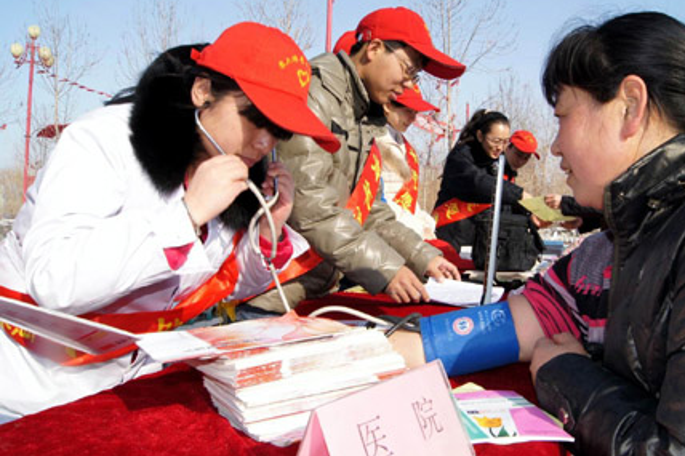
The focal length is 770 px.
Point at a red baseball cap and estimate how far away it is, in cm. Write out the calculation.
Pixel: (269, 76)
Opposite edges: (224, 31), (338, 146)
Size in pixels = sqrt((338 - 224)^2 + (146 - 31)^2) = 162 px
Physical size ≈ 24.8 cm
Distance from the camera = focal length * physical size / size in pixels = 770 * 24.8 / 162 = 117.9 cm
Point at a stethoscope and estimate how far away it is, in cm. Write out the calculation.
Pixel: (258, 216)
Opposite edges: (199, 109), (290, 309)
Size in pixels = sqrt((290 - 199)^2 + (309 - 109)^2) = 220 px
Physical size ≈ 36.3 cm
Distance from the camera = focal length * physical size / size in pixels = 770 * 36.3 / 220 = 127.0 cm
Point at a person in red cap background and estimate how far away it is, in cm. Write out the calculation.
Pixel: (357, 168)
Opposite edges: (335, 287), (386, 8)
Size in pixels = sqrt((386 - 335)^2 + (287 - 8)^2) = 284 px
Physical size ≈ 66.1 cm
Distance from the camera = focal length * physical size / size in pixels = 770 * 66.1 / 284 = 179.2 cm
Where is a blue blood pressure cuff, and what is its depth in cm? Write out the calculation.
Pixel: (471, 338)
Opposite edges: (423, 341), (516, 335)
Size in pixels = sqrt((516 - 423)^2 + (341 - 335)^2) = 93 px
Physical size ≈ 14.6 cm
Distance from the camera = focal length * physical size / size in pixels = 770 * 14.6 / 93 = 120.9 cm
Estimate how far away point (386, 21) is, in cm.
182.4
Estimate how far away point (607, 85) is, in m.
1.033
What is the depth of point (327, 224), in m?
1.606
